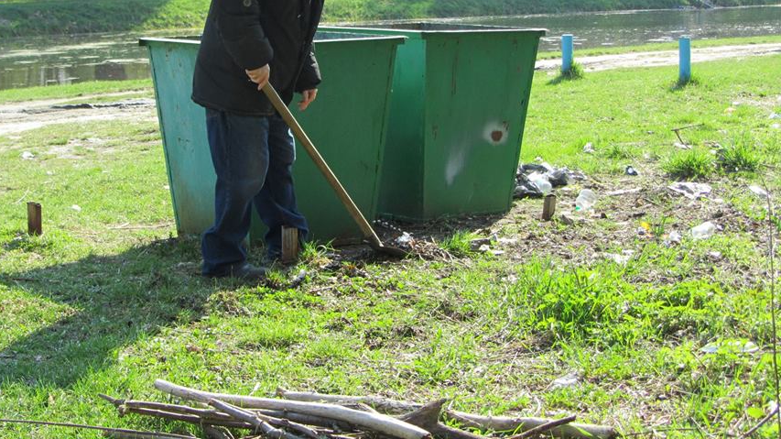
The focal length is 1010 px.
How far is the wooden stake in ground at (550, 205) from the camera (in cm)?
602.3
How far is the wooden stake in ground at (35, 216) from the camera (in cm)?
589.1
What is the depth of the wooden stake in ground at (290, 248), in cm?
507.8
